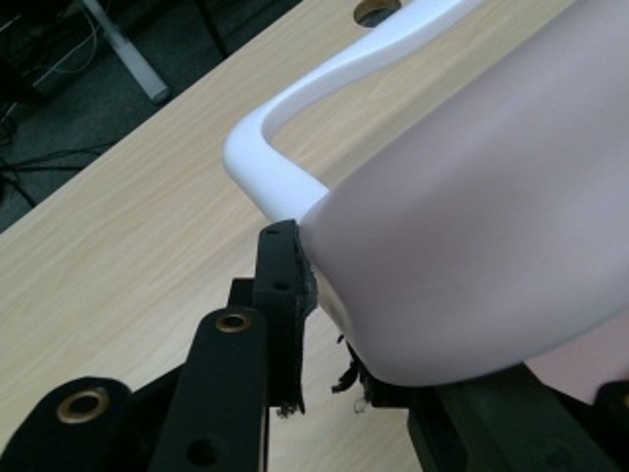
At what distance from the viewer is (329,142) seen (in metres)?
0.391

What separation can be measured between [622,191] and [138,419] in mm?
75

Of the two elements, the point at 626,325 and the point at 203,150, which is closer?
the point at 626,325

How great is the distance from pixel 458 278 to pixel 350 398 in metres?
0.253

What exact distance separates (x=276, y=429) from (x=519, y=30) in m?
0.399

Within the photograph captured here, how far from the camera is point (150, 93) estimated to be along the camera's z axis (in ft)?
4.484

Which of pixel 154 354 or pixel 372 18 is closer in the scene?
pixel 154 354

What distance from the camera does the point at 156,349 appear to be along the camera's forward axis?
0.340 m

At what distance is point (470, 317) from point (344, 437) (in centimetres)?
25.2

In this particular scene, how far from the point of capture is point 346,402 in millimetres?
294

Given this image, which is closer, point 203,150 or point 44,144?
point 203,150

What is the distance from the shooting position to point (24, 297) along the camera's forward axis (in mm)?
391

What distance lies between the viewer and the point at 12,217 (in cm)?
131.2

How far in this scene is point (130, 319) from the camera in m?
0.356

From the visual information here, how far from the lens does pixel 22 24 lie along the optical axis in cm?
167.5

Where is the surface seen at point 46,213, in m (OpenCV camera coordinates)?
(-0.287, -0.024, 0.432)

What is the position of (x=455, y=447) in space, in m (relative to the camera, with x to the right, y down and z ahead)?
(0.023, 0.034, 0.071)

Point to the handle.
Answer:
(280, 168)

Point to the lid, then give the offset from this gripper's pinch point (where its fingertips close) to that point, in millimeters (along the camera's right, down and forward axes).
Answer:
(504, 215), offset (25, -9, -51)
